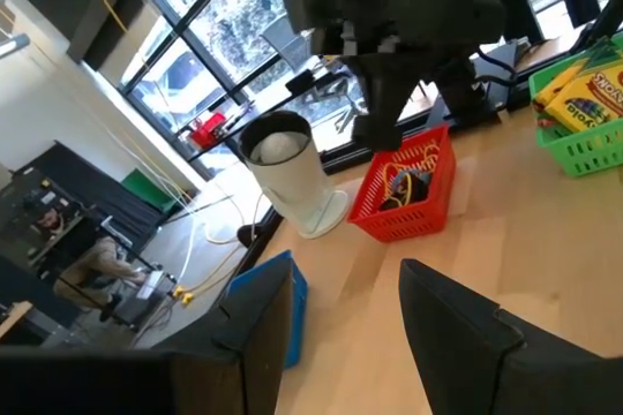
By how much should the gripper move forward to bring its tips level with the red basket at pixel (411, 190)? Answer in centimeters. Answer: 32.0 centimetres.
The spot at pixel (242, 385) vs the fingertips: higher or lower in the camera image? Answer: Lower.
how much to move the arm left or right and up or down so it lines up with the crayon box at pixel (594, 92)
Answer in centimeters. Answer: 26.5 centimetres right, then 4.1 centimetres up.
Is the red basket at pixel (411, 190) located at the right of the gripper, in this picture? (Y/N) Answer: Y.
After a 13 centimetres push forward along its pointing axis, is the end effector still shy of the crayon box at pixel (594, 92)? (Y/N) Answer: Y.
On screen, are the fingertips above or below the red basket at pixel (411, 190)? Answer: Below.
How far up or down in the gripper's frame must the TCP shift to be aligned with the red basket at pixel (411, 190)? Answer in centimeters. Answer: 7.0 centimetres down.
